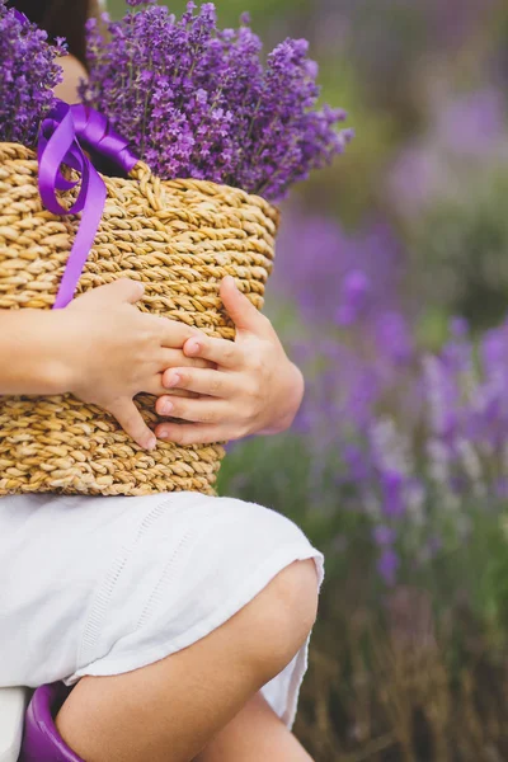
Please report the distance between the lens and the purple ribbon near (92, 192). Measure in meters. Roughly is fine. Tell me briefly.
The depth of the purple ribbon near (92, 192) is 1.04 meters.
